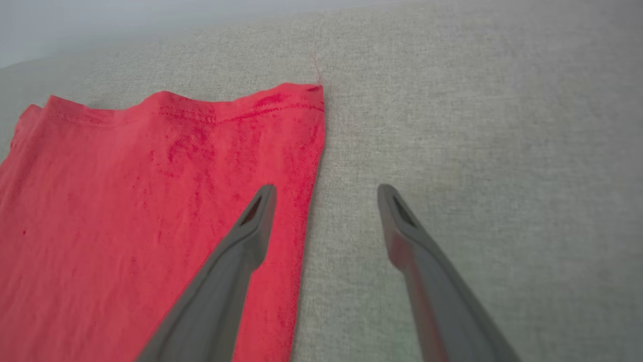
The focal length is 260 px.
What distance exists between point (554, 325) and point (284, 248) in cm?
13.6

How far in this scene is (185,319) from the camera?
0.060 meters

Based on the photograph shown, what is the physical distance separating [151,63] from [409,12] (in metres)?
0.230

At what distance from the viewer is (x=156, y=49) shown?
0.786ft

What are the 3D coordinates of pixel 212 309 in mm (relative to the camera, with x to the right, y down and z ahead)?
(-27, 32, 63)

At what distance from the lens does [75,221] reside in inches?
7.19

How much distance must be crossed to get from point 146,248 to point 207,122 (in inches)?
3.62

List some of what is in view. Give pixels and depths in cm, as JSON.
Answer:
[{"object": "red garment", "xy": [146, 211], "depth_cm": 17.0}]

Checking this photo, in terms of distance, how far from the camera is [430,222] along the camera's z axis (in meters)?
0.136

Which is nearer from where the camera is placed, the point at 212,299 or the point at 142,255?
the point at 212,299

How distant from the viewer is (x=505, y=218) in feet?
0.425

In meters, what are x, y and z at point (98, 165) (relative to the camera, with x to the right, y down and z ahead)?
(-0.174, -0.012, 0.195)

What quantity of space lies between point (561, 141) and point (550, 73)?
48mm

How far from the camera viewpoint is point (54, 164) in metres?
0.202

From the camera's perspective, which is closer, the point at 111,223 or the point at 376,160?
the point at 376,160

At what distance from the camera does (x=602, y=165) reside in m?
0.128

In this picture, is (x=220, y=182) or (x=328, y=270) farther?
(x=220, y=182)

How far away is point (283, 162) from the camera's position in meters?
0.158
